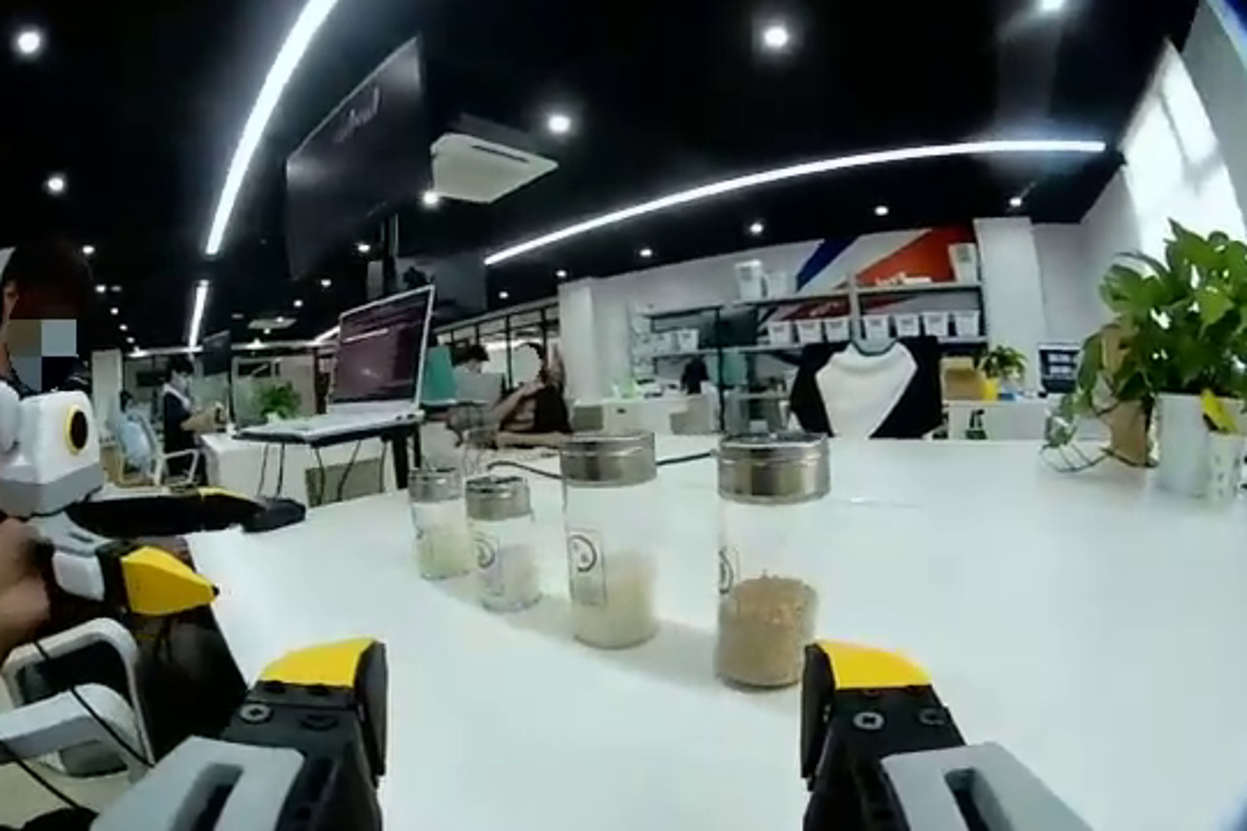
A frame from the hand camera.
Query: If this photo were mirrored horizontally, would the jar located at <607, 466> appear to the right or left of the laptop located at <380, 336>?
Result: Left
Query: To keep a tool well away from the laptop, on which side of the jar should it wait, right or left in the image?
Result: Right
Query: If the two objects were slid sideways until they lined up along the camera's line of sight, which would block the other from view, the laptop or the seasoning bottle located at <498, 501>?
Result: The seasoning bottle
